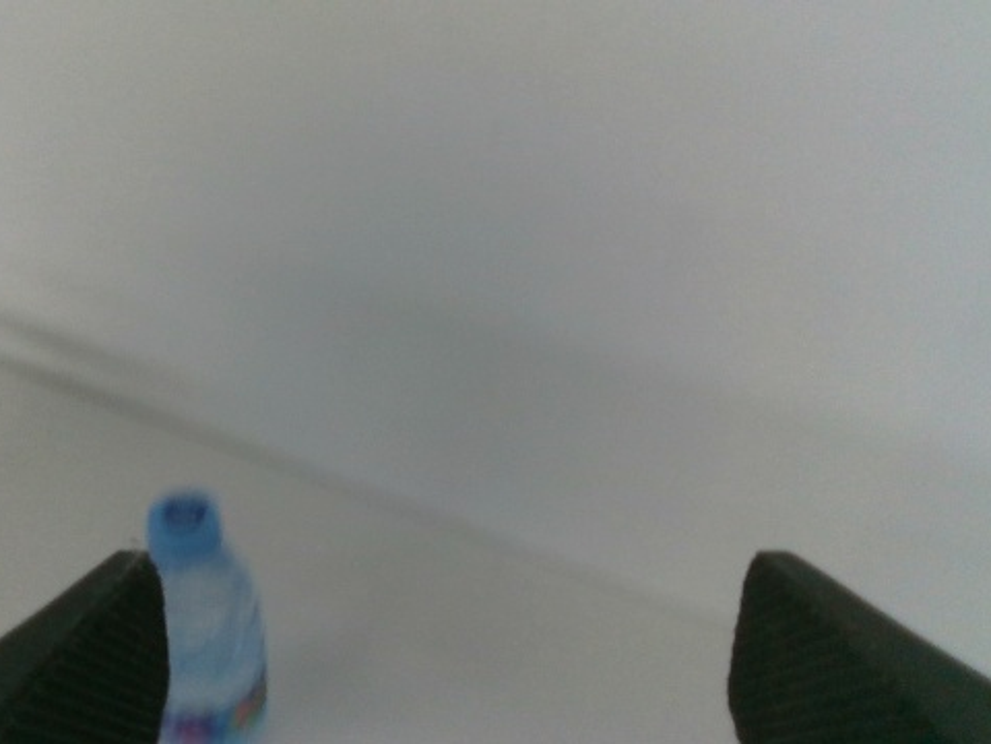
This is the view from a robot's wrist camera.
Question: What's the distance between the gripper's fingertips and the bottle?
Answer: about 0.323 metres

